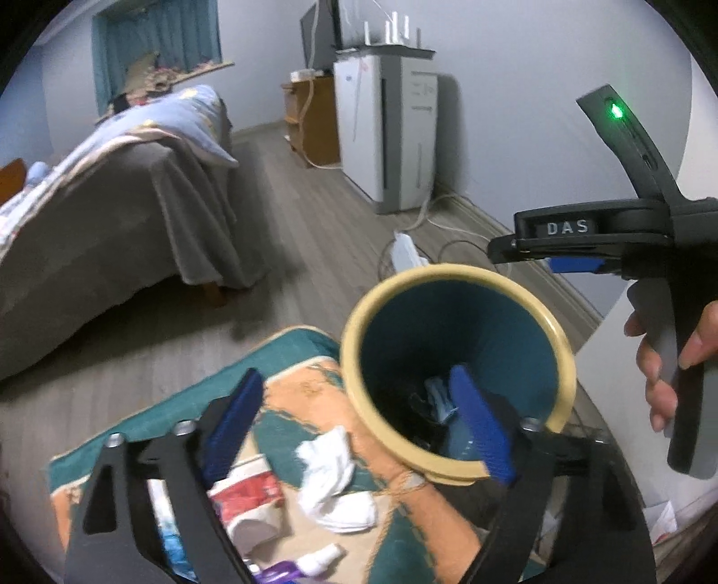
Which is at less depth: the spot at pixel x=410, y=192 or the crumpled white tissue near x=334, y=476?
The crumpled white tissue near x=334, y=476

I'd like the distance from the camera to the spot at pixel x=476, y=114. [cm]
67.7 centimeters

Under 20 centimeters from the camera, the rug near x=313, y=382? Return a boolean.
False

Taking 24 centimeters as the threshold, is the spot at pixel x=375, y=346 beyond it from the camera? Return a boolean.
True

Which is closest to the camera between the spot at pixel x=320, y=214 and the spot at pixel x=516, y=114?
The spot at pixel x=516, y=114

Am I right that the spot at pixel x=392, y=249 is closer to the camera than the spot at pixel x=332, y=444, or not? Return a boolean.
False

